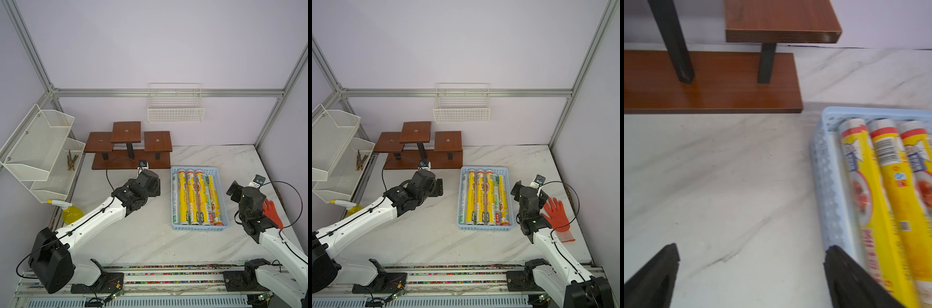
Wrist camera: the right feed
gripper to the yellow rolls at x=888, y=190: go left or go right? Right
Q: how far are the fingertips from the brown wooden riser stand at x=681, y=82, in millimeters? 361 millimeters
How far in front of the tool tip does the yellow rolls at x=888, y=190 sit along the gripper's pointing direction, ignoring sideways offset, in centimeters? 15.0 centimeters
